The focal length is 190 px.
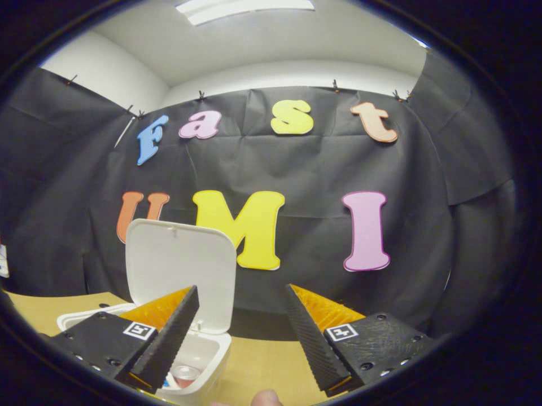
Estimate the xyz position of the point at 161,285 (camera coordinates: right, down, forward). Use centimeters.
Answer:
(-16.4, 14.5, 20.9)

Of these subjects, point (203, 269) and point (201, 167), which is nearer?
point (203, 269)

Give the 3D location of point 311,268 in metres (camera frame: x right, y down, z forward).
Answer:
(0.131, 0.228, 0.513)

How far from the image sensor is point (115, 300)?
48.5cm

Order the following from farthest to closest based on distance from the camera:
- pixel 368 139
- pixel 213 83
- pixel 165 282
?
pixel 213 83 → pixel 368 139 → pixel 165 282

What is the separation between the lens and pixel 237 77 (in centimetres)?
135.9

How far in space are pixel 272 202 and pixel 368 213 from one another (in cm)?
32.8

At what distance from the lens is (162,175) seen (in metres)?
0.71

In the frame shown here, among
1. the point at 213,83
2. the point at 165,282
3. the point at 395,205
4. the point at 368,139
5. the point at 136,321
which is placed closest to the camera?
the point at 136,321

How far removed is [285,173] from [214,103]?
2.135 ft

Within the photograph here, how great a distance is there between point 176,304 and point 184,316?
13 mm

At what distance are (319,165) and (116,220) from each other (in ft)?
3.23

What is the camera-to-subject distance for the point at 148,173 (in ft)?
2.38

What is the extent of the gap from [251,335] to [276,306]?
0.568ft

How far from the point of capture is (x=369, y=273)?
0.47 m

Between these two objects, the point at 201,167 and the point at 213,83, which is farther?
the point at 213,83

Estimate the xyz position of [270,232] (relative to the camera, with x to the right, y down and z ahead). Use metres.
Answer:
(0.000, 0.108, 0.572)

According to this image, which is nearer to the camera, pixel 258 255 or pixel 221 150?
pixel 258 255

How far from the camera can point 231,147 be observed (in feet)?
2.33

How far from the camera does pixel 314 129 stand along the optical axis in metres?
0.68

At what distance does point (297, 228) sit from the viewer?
56.4 cm

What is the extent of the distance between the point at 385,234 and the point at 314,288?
305 millimetres

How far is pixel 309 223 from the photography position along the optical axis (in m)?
0.56
